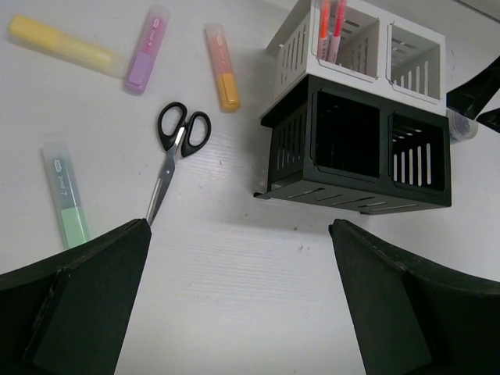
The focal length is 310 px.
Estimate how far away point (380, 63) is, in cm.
32.7
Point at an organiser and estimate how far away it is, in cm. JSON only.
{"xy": [373, 55], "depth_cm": 33.5}
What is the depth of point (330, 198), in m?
0.349
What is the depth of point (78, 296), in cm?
9.0
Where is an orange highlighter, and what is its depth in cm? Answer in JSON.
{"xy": [214, 30], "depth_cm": 40.1}
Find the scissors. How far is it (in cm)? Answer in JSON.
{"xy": [181, 136], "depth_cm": 36.8}
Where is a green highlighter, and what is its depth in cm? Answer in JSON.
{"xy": [58, 164], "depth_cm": 31.2}
